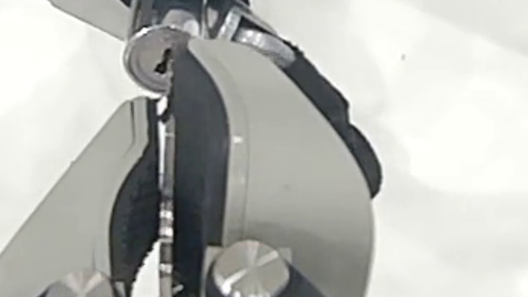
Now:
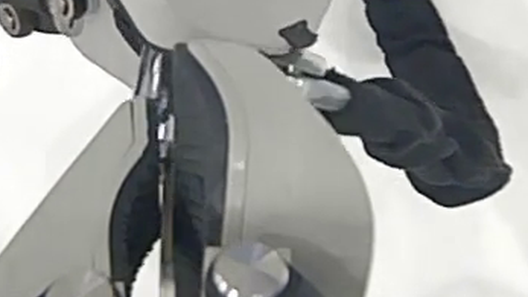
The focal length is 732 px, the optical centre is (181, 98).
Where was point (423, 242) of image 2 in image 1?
hidden
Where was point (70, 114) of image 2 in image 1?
out of view
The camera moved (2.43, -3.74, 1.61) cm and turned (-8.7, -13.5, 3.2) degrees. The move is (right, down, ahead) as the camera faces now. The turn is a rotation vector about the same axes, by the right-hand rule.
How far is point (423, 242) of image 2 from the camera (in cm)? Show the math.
Same point in image 1: hidden, so can't triangulate
Depth ≈ 36.4 cm
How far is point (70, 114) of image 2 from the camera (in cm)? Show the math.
Same point in image 1: out of view, so can't triangulate
Depth ≈ 51.0 cm
